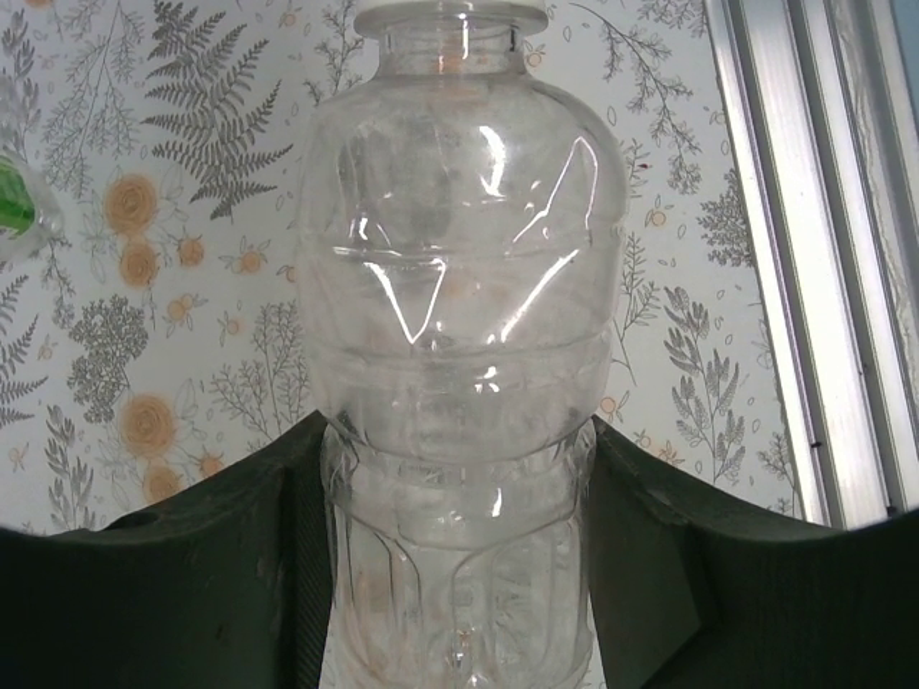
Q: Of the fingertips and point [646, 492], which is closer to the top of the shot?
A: the fingertips
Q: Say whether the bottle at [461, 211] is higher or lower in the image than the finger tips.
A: higher
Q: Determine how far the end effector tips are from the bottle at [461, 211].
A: 70 millimetres
